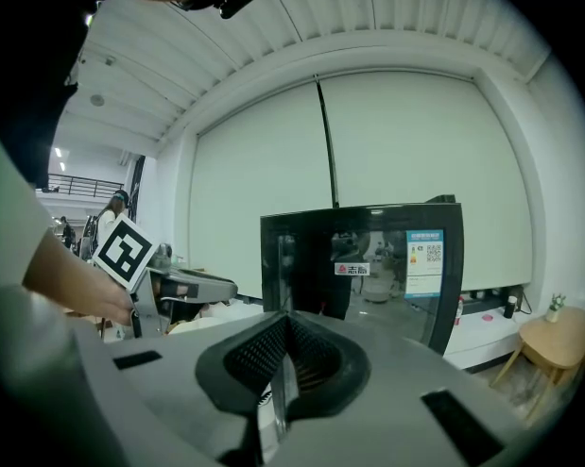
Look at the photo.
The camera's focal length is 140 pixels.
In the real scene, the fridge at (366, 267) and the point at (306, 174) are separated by 94.6 cm, point to point.
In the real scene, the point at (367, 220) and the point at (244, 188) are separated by 121.7 cm, point to point.
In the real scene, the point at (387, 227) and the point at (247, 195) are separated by 119.6 cm, point to point.
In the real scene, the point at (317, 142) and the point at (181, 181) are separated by 161.1 cm, point to point.
